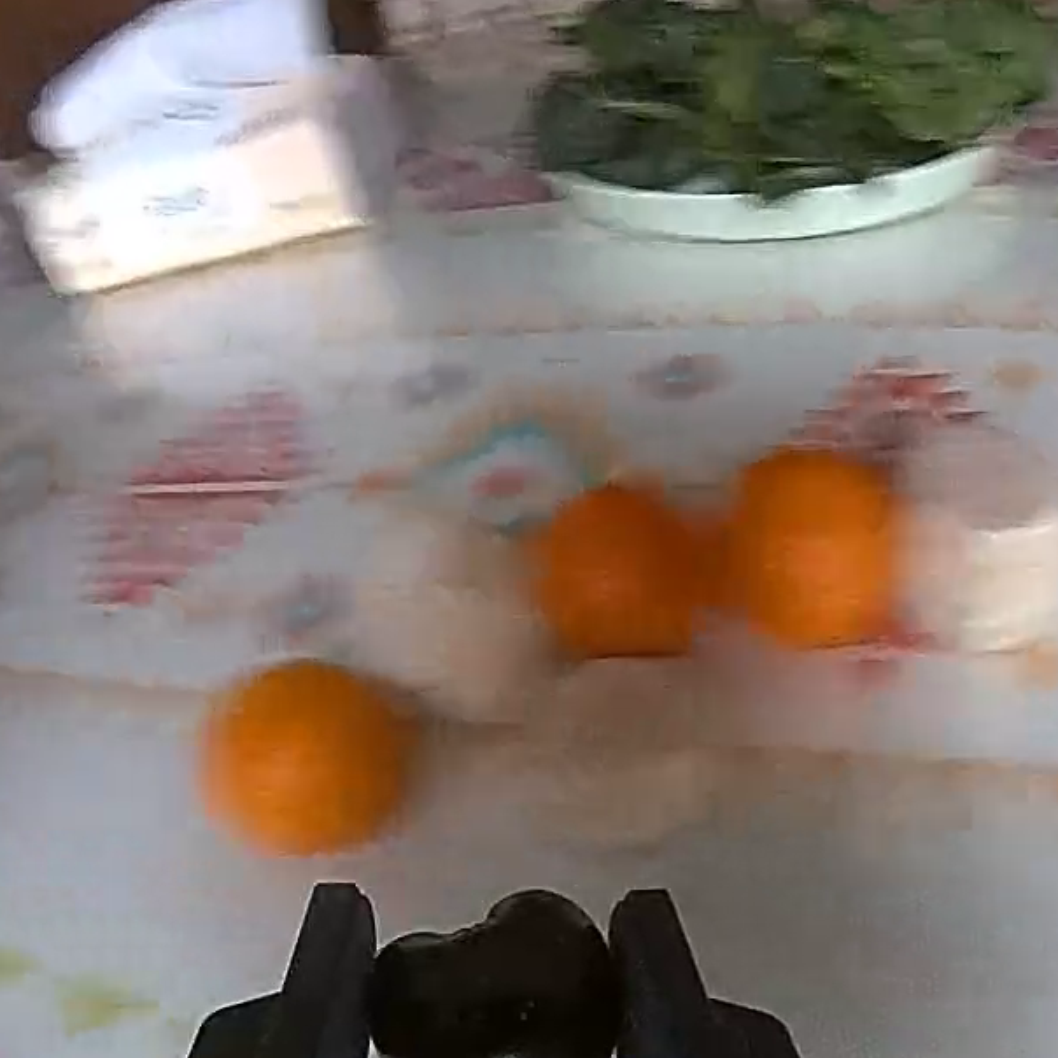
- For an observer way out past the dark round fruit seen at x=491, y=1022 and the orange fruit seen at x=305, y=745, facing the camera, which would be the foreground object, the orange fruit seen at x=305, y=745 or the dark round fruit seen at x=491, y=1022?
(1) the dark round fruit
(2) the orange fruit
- (2) the orange fruit
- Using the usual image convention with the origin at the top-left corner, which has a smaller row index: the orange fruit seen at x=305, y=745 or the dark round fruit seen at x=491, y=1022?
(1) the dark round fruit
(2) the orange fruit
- (2) the orange fruit
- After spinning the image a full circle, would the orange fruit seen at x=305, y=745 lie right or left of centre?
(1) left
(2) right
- (1) left
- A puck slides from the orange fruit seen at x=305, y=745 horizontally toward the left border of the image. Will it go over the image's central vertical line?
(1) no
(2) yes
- (1) no
